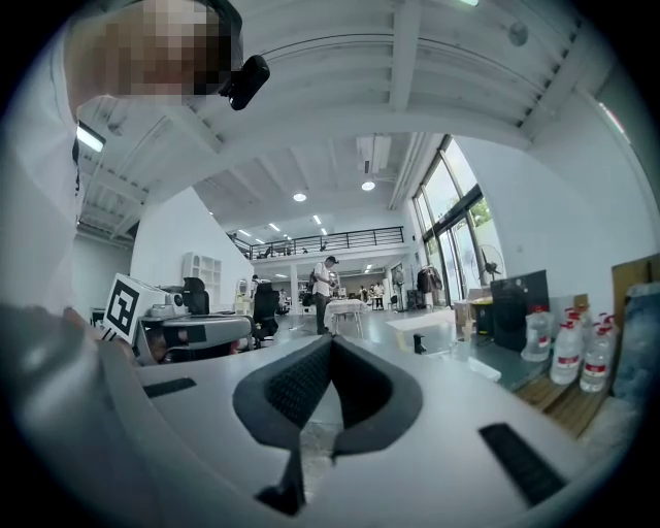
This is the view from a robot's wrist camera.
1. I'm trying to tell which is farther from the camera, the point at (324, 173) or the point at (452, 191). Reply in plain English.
The point at (324, 173) is more distant.
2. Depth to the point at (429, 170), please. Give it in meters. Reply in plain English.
4.05 m or so.
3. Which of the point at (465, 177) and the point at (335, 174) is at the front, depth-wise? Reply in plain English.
Going with the point at (465, 177).
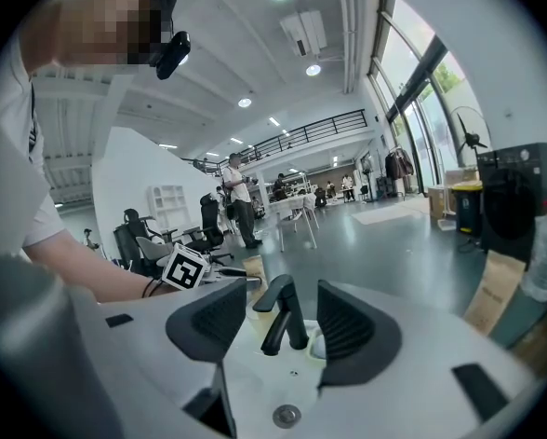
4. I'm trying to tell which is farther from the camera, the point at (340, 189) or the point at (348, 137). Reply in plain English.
The point at (340, 189) is more distant.
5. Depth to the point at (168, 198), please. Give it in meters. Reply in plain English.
3.31 m or so.
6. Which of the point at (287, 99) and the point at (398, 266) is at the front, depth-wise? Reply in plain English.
Going with the point at (398, 266).
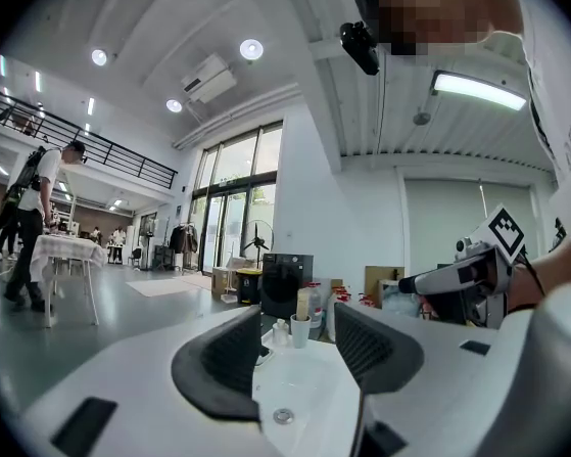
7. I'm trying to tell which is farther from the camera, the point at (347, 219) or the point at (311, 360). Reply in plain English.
The point at (347, 219) is more distant.
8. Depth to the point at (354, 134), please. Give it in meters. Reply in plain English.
1.95 m or so.
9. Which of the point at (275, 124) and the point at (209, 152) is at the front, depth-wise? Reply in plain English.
Going with the point at (275, 124).
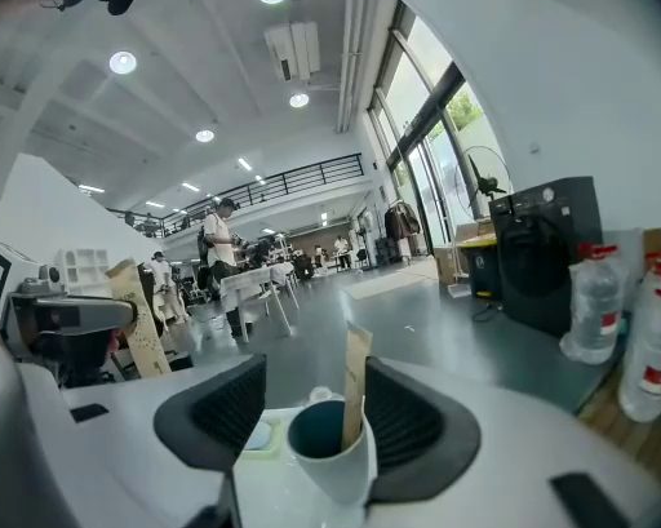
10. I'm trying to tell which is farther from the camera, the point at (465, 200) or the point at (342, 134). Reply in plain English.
The point at (342, 134) is more distant.
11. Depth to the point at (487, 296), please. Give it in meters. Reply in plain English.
1.54 m or so.
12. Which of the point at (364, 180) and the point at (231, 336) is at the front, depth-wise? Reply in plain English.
Going with the point at (231, 336).
